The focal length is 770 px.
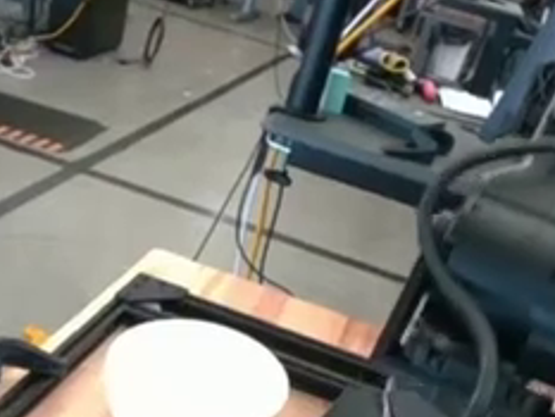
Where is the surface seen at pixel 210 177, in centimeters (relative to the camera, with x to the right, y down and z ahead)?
(-28.8, -12.7, 342.1)

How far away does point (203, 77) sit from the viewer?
15.547 ft

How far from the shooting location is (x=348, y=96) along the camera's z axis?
1.191 meters

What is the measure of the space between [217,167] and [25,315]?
1494 mm

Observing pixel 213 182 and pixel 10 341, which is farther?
pixel 213 182

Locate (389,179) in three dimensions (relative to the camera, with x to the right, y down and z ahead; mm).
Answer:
(151, -36, 1041)

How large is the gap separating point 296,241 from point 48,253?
2.991ft

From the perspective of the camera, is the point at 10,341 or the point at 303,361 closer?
the point at 10,341

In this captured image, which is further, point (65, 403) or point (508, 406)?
point (65, 403)

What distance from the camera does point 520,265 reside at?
278 mm

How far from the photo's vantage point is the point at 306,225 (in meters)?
3.086

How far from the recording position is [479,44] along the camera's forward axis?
350.0 cm

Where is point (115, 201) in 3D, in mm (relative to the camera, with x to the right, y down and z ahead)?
(-613, -20, 2981)

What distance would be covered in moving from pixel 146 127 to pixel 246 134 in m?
0.530

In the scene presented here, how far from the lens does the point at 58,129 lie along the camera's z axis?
347.4cm

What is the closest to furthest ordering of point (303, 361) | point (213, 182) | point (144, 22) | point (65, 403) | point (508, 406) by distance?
1. point (508, 406)
2. point (65, 403)
3. point (303, 361)
4. point (213, 182)
5. point (144, 22)

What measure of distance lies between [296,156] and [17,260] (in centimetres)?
161.4

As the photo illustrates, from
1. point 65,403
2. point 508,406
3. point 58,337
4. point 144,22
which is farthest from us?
point 144,22

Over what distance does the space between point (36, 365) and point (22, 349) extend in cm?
1.9

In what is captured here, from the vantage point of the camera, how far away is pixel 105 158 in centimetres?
331.1

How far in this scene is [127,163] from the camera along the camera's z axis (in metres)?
3.337

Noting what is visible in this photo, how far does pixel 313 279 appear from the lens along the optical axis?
271.1 centimetres

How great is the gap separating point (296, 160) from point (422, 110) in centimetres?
34.7
